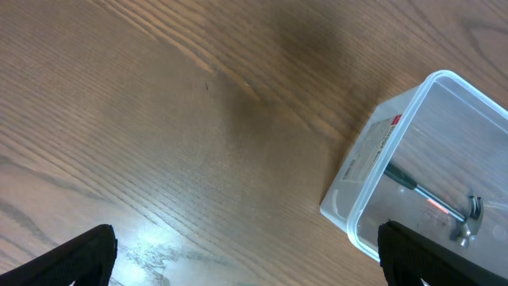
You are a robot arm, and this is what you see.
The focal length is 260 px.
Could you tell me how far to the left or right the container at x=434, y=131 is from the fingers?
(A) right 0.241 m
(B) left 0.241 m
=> (A) right 0.241 m
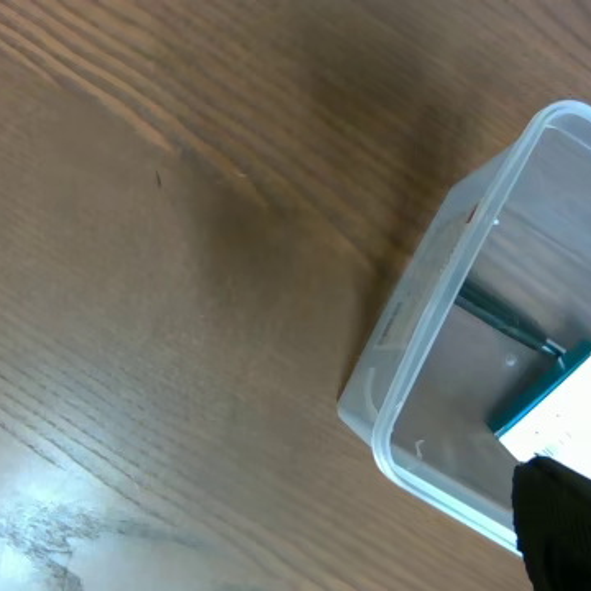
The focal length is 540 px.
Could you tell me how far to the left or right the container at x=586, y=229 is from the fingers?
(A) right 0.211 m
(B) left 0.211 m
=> (A) right 0.211 m
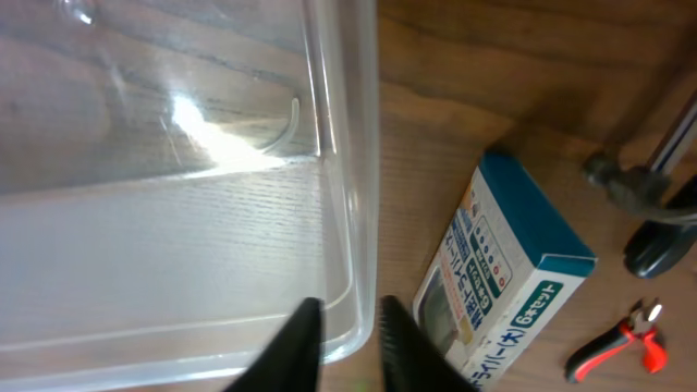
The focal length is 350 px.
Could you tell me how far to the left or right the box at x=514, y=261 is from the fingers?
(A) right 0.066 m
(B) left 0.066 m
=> (A) right 0.066 m
